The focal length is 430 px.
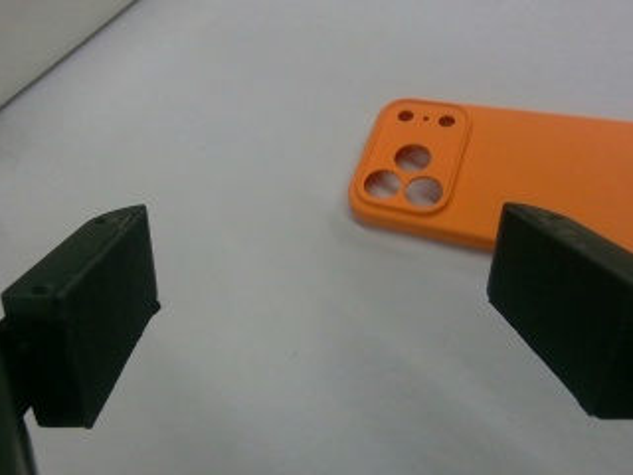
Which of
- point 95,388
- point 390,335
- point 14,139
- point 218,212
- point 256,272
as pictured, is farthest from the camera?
point 14,139

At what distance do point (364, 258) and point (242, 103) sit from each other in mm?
135

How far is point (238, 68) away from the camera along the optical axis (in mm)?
287

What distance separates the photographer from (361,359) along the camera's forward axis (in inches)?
6.93

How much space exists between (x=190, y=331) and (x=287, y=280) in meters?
0.05

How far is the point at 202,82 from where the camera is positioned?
287 mm

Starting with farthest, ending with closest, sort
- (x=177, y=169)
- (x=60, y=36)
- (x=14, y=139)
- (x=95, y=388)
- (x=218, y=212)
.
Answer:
(x=60, y=36), (x=14, y=139), (x=177, y=169), (x=218, y=212), (x=95, y=388)

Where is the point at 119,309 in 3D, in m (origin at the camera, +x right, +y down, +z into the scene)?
(-0.038, 0.014, 0.080)

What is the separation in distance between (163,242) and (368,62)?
6.41 inches

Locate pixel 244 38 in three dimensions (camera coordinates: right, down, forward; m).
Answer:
(-0.052, -0.142, 0.303)

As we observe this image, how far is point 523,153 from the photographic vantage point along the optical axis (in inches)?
7.88

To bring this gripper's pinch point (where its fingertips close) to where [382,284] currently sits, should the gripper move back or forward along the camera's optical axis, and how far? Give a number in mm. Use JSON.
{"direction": "forward", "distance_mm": 78}

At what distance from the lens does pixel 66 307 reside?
63 mm

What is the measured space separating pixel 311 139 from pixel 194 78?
0.11 m

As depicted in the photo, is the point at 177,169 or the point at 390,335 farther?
the point at 177,169

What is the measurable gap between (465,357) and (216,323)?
0.352 feet

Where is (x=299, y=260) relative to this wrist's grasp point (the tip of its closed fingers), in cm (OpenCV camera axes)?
(-1.1, 0.4, 9.2)

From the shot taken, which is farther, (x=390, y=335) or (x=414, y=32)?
(x=414, y=32)

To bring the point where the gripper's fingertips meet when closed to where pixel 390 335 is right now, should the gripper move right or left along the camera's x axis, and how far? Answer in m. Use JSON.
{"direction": "right", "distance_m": 0.028}

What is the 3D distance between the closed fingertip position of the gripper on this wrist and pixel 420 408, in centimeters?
8.4

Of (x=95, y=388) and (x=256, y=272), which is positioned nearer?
(x=95, y=388)

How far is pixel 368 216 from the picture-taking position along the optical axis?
0.660 ft

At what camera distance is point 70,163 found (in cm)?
27.2

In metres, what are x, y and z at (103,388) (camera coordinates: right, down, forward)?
(-0.038, 0.027, 0.074)

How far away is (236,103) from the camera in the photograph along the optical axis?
26.9 centimetres

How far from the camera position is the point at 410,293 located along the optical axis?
186 mm

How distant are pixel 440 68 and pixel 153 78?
195 mm
